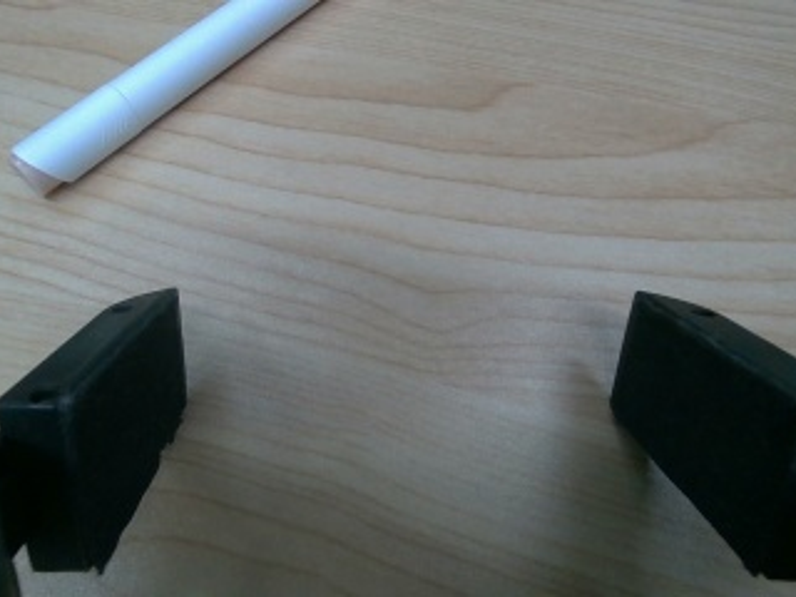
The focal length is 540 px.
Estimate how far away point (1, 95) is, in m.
0.140
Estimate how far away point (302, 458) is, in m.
0.097
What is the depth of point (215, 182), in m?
0.125
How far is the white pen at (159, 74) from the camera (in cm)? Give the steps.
Actual size ≈ 1.2 cm
Opposite edges: (149, 59), (179, 101)
Size in pixels = √((179 - 149)² + (101 - 59)²) = 52 px
Depth = focal length · actual size / size in pixels = 540 · 1.2 / 52 = 12.5 cm
